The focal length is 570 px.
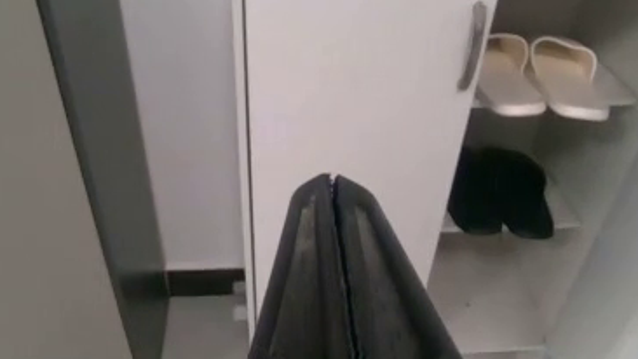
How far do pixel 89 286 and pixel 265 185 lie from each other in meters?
0.278

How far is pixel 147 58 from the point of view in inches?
32.62

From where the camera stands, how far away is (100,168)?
648mm

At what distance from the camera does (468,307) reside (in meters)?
0.958

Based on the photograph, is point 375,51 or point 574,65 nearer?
point 375,51

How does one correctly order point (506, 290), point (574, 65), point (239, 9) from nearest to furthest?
1. point (239, 9)
2. point (574, 65)
3. point (506, 290)

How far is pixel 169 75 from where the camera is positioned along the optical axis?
84.9 cm

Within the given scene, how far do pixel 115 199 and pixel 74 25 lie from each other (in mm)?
234

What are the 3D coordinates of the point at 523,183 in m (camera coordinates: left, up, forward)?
(-0.295, -0.008, 0.861)

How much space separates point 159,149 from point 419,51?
1.643 ft

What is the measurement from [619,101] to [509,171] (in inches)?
8.22

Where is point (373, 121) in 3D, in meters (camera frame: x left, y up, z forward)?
(-0.055, 0.060, 0.614)

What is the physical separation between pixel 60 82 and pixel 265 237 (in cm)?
28.5

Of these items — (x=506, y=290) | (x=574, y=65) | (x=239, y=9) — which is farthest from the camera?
(x=506, y=290)

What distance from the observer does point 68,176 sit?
611 millimetres

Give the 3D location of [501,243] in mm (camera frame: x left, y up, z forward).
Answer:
(-324, -116, 1053)

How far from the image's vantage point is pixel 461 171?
0.872 meters

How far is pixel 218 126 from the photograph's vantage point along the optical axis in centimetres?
90.7

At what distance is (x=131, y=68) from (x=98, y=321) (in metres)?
0.357

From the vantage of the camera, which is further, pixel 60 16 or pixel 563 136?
pixel 563 136

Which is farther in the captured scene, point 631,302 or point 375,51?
point 631,302

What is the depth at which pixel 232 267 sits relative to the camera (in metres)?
1.095

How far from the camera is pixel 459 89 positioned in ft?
1.972
